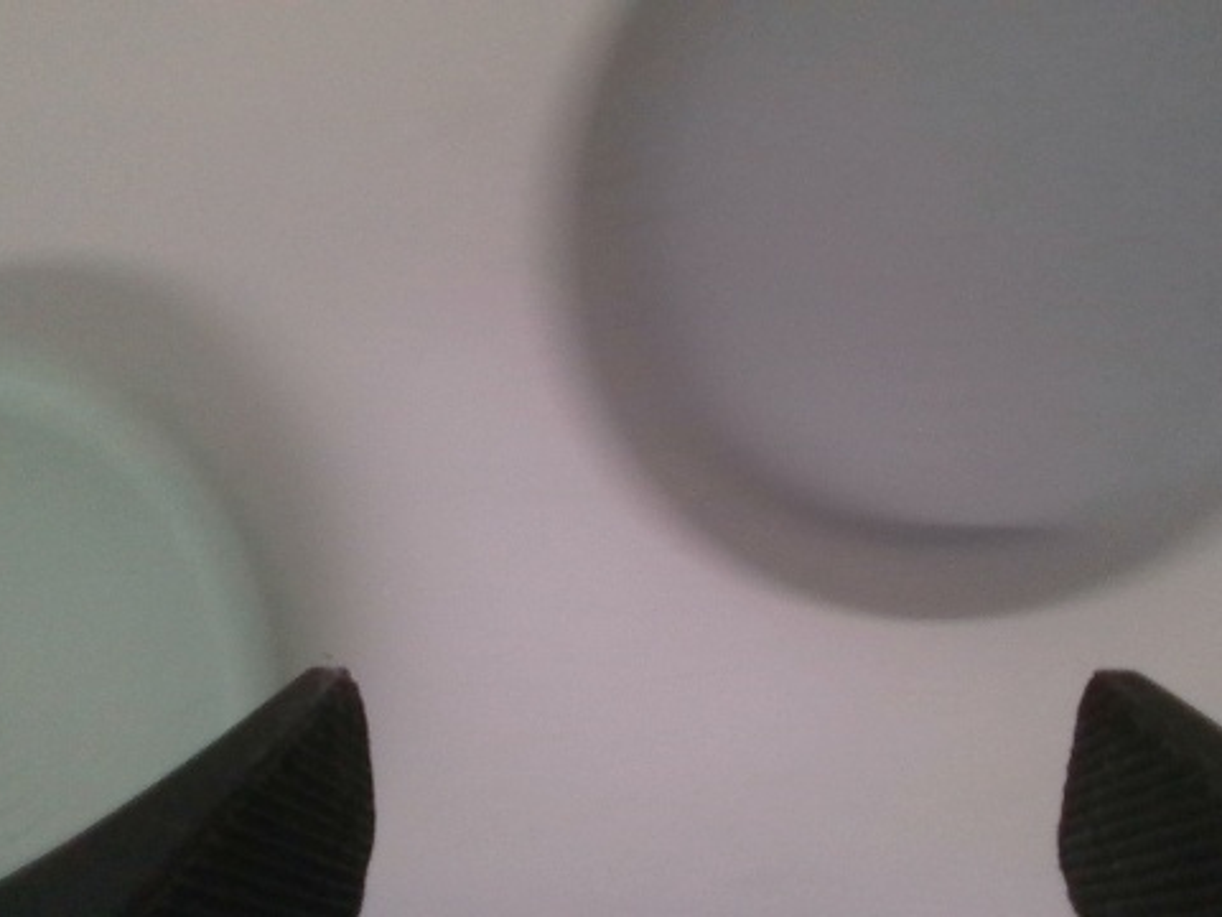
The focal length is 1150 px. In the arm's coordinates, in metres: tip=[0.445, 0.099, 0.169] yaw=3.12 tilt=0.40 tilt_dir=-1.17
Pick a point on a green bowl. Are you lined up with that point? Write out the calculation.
Green bowl: pixel (14, 612)
Going straight down, the gripper lands at: (794, 591)
Error right in the image ≈ -0.199 m
Error up in the image ≈ -0.008 m
Image right, in the arm's axes = (cos(yaw), sin(yaw)) = (cos(3.12), sin(3.12)) = (-1.000, 0.022)
Image up, in the arm's axes = (-sin(yaw), cos(yaw)) = (-0.022, -1.000)
Move = error right × image right + error up × image up = -0.199 × (-1.000, 0.022) + (-0.008) × (-0.022, -1.000) = (0.199, 0.004) m
Goal = tip + move = (0.445, 0.099) + (0.199, 0.004) = (0.644, 0.103) m
Length of the move = √(0.199² + 0.004²) = 0.199 m
Lined up (within 0.02 m)? 0.199 ≥ 0.02, so no
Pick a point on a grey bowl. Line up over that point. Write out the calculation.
Grey bowl: pixel (986, 281)
Going straight down, the gripper lands at: (794, 591)
Error right in the image ≈ 0.044 m
Error up in the image ≈ 0.074 m
Image right, in the arm's axes = (cos(yaw), sin(yaw)) = (cos(3.12), sin(3.12)) = (-1.000, 0.022)
Image up, in the arm's axes = (-sin(yaw), cos(yaw)) = (-0.022, -1.000)
Move = error right × image right + error up × image up = 0.044 × (-1.000, 0.022) + 0.074 × (-0.022, -1.000) = (-0.046, -0.073) m
Goal = tip + move = (0.445, 0.099) + (-0.046, -0.073) = (0.399, 0.026) m
Length of the move = √((-0.046)² + (-0.073)²) = 0.086 m
Lined up already (within 0.02 m)? 0.086 ≥ 0.02, so no
